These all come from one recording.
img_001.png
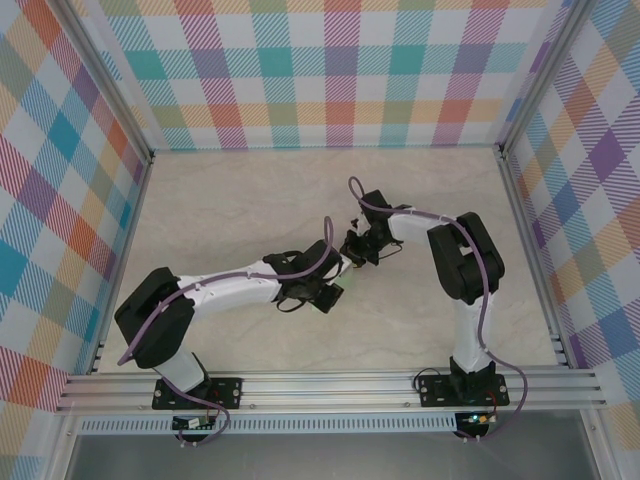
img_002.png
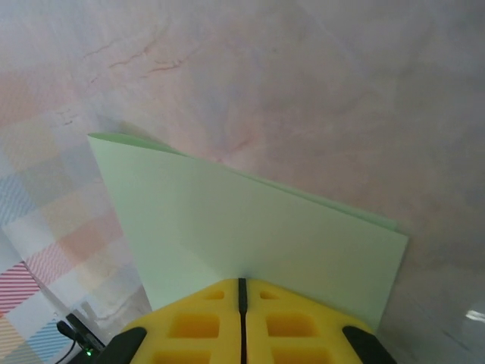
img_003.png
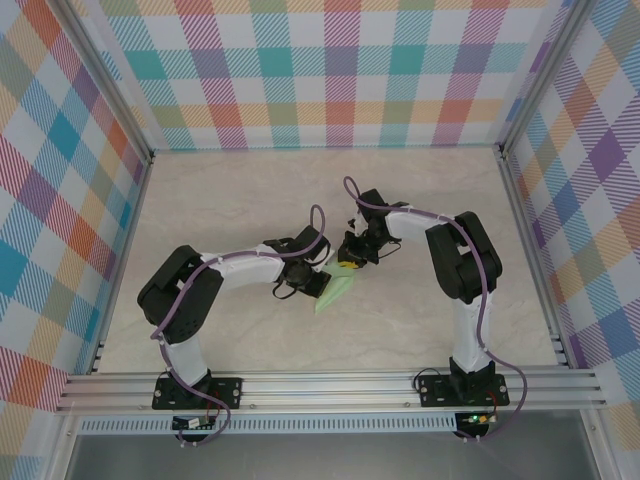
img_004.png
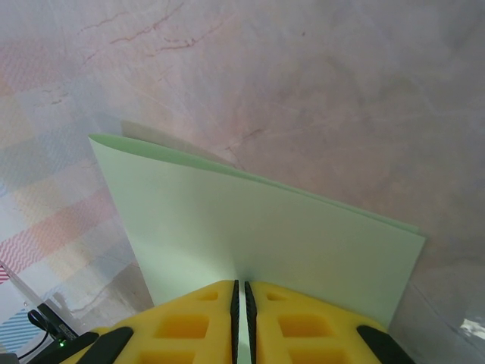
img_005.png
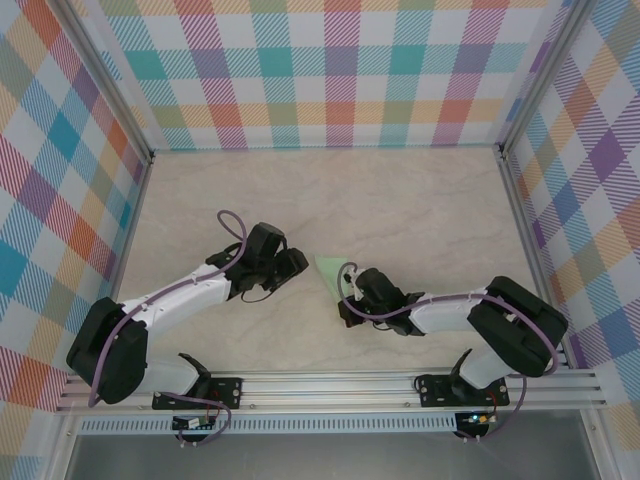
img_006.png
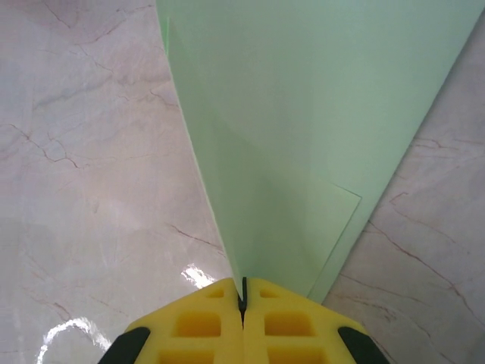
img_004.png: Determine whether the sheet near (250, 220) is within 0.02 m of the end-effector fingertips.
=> No.
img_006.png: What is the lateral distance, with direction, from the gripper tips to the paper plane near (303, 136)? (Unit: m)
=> Seen from the wrist camera, the paper plane near (303, 136) is offset from the fingertips by 0.019 m to the right.
